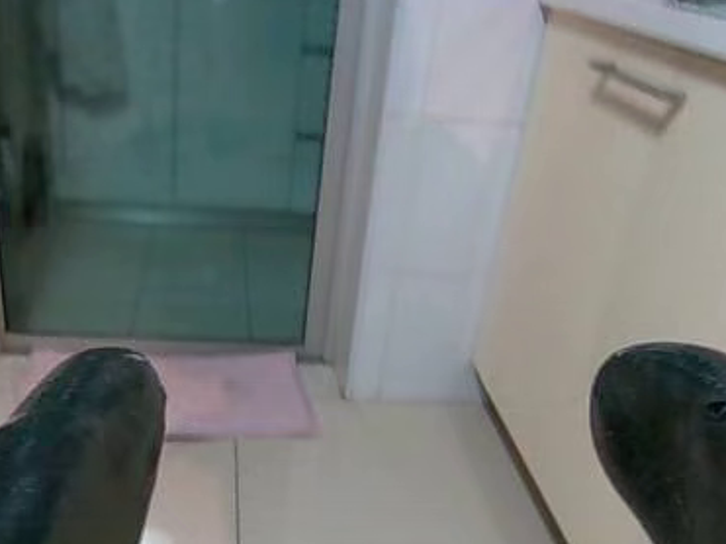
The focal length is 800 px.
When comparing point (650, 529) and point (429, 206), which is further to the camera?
point (429, 206)

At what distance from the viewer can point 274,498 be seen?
1167 millimetres

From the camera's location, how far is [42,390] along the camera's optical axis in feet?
0.277

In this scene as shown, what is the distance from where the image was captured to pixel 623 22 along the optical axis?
0.992m

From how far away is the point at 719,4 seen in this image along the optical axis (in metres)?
1.085

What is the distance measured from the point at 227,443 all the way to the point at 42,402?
1241 mm

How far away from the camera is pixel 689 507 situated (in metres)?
0.085

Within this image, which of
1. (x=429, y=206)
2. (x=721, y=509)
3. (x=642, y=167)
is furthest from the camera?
(x=429, y=206)

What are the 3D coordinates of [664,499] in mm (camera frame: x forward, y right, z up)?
(90, 34, -26)

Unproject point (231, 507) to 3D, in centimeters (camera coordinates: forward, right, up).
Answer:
(113.9, -19.4, -34.8)

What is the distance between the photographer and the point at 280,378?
1468mm

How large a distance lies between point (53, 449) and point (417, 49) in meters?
1.195

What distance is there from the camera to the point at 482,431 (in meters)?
1.382

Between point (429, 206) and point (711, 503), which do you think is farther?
point (429, 206)

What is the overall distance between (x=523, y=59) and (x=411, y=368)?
555 mm

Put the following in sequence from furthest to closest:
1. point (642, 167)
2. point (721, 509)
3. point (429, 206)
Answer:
1. point (429, 206)
2. point (642, 167)
3. point (721, 509)

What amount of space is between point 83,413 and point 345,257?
133.8 centimetres

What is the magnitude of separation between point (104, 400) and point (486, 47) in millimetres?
1205

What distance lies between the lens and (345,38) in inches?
52.80

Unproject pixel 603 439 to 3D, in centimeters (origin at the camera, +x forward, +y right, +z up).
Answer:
(10.2, 3.1, -2.2)

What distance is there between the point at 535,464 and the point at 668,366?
1.127 metres

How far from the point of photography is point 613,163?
1.005 metres

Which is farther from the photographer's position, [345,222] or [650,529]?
[345,222]
